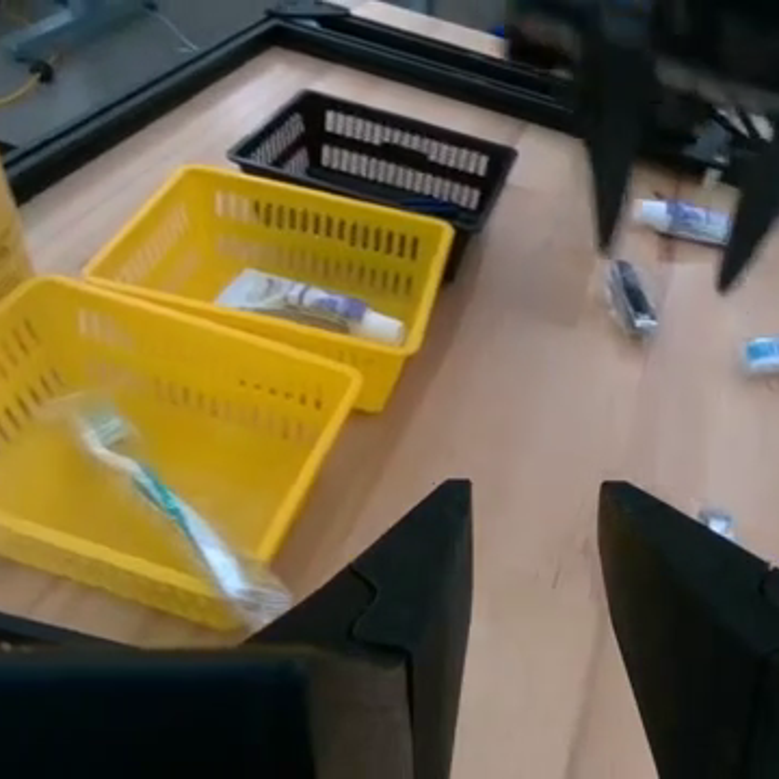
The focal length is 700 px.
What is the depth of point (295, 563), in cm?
29.3
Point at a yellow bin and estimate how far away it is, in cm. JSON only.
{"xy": [226, 223], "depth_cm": 40.1}
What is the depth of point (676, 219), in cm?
53.5
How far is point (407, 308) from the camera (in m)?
0.414
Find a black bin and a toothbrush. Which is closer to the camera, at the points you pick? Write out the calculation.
Black bin: at (336, 148), depth ≈ 49.4 cm
Toothbrush: at (256, 593), depth ≈ 21.1 cm
Depths: 21.1 < 49.4
Closer to the camera: toothbrush
